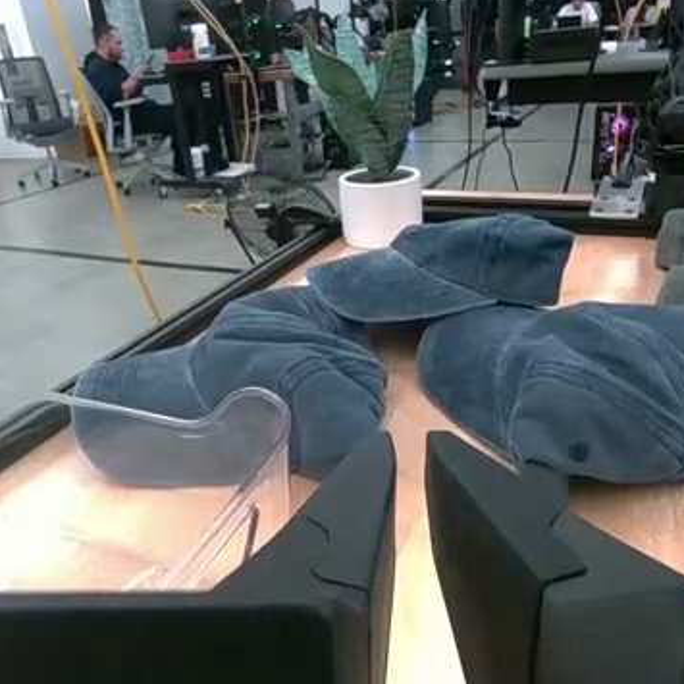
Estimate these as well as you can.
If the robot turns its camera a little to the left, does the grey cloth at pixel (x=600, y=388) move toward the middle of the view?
No.
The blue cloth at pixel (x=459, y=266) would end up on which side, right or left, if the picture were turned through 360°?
Right.
